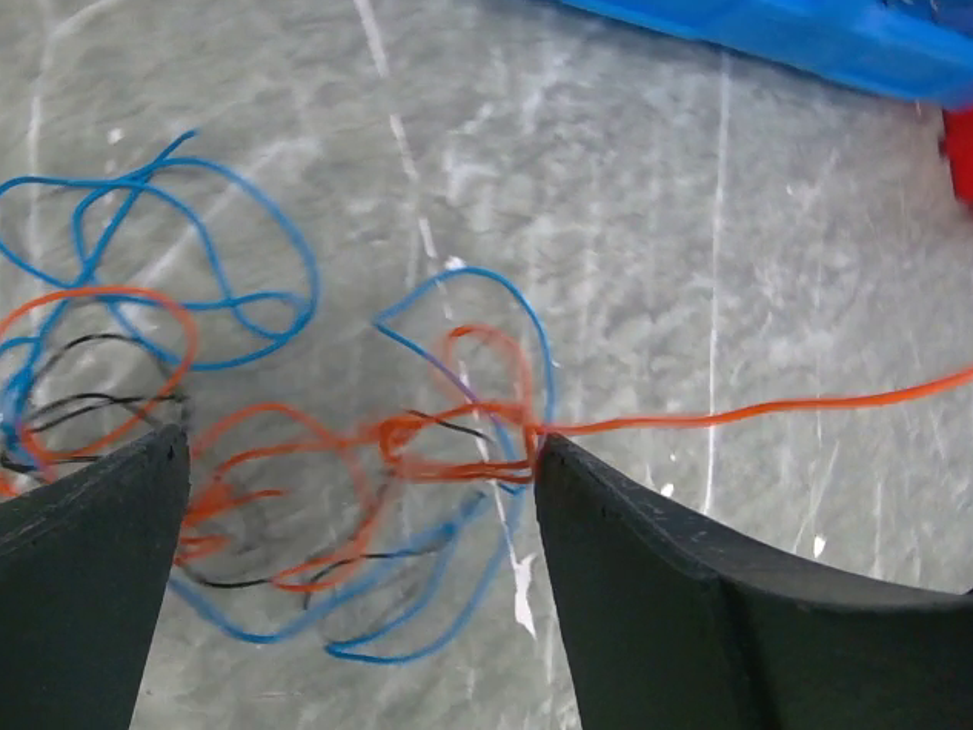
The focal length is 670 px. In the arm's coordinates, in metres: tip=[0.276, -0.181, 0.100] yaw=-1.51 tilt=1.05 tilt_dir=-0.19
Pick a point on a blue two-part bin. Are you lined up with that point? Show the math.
Blue two-part bin: at (944, 49)
Going straight down, the gripper lands at: (273, 441)
Gap right in the picture ≈ 0.289 m
Gap up in the picture ≈ 0.180 m
Picture right, in the arm's axes = (cos(yaw), sin(yaw)) = (cos(-1.51), sin(-1.51)) = (0.061, -0.998)
Picture up, in the arm's axes = (-sin(yaw), cos(yaw)) = (0.998, 0.061)
Move = gap right * picture right + gap up * picture up = 0.289 * (0.061, -0.998) + 0.180 * (0.998, 0.061) = (0.197, -0.277) m
Target = tip + move = (0.276, -0.181) + (0.197, -0.277) = (0.473, -0.458) m
Length of the move = sqrt(0.197^2 + (-0.277)^2) = 0.340 m
Lined up (within 0.02 m)? 0.340 >= 0.02, so no
